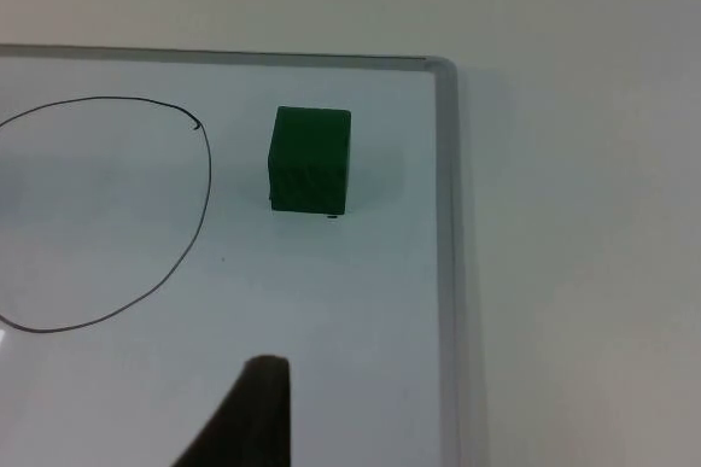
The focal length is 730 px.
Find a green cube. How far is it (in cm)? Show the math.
Location: (309, 158)
Edge pixels: (305, 212), (311, 109)
Apparent span = sqrt((311 - 305)**2 + (212 - 109)**2) = 103 px
True span ~ 6.8 cm
Depth = focal length * true span / apparent span = 730 * 6.8 / 103 = 48.2 cm
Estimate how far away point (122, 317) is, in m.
0.437
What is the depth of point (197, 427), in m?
0.391
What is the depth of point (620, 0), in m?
0.637
